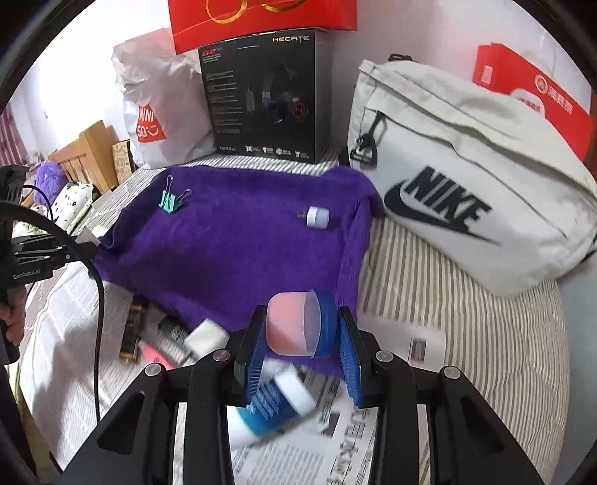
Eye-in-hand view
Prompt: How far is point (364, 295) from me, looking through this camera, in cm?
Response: 21.6 cm

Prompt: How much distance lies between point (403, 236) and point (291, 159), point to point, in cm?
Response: 23.9 cm

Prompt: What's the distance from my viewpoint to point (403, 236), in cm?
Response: 26.6 cm

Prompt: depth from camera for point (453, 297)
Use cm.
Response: 20.9 cm

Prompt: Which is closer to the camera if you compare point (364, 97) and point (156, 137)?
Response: point (364, 97)

